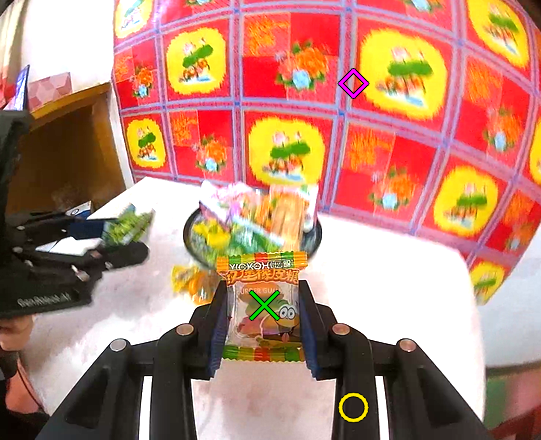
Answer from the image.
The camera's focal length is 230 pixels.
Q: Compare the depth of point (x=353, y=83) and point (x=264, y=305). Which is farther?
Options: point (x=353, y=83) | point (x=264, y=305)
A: point (x=353, y=83)
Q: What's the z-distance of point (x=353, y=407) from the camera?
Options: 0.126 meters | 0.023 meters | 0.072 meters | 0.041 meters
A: 0.041 meters
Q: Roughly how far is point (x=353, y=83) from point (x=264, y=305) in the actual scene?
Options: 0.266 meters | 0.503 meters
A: 0.266 meters
